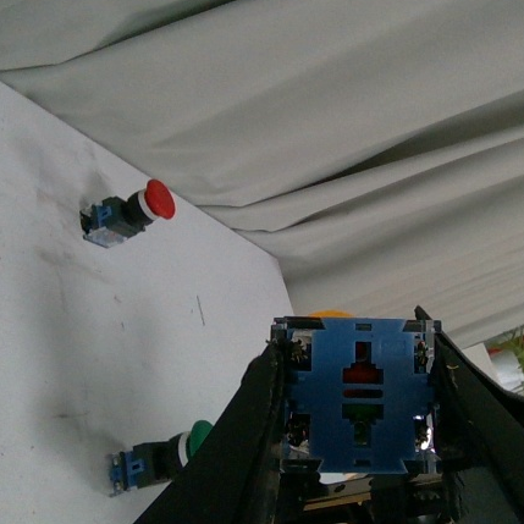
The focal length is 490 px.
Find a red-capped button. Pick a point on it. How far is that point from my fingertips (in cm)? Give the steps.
Where the fingertips would meet: pixel (351, 345), depth ≈ 10.2 cm
Red-capped button: pixel (159, 199), depth ≈ 42.2 cm
Ahead = object depth − fingertip depth = 42.2 − 10.2 = 32.0 cm
Right of the fingertips ≈ -13.8 cm
Down from the fingertips ≈ -5.8 cm
Distance = √(ahead² + right² + down²) = √(32.0² + (-13.8)² + (-5.8)²) = 35.3 cm
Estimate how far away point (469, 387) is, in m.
0.08
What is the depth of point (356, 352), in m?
0.10
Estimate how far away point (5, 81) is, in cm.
39.6
